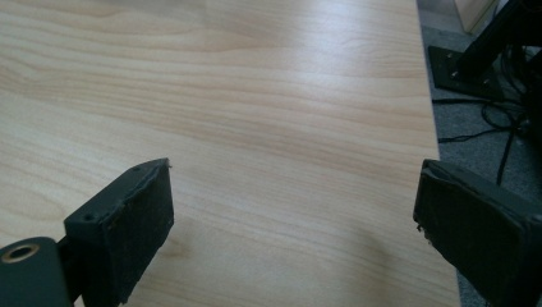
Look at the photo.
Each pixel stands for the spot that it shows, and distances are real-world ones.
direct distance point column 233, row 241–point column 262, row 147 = 1.8 inches
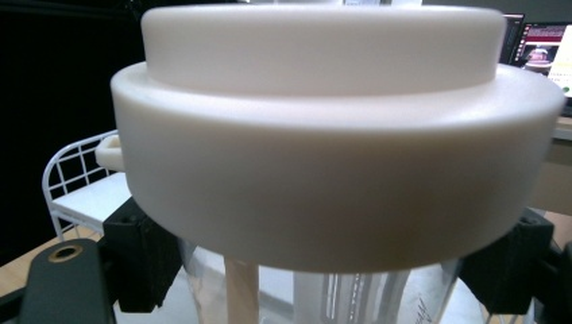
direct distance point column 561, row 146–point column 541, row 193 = 9.2 inches
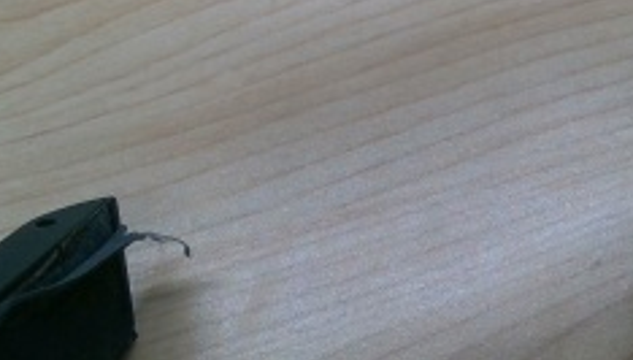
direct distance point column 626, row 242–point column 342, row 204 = 2.4 inches
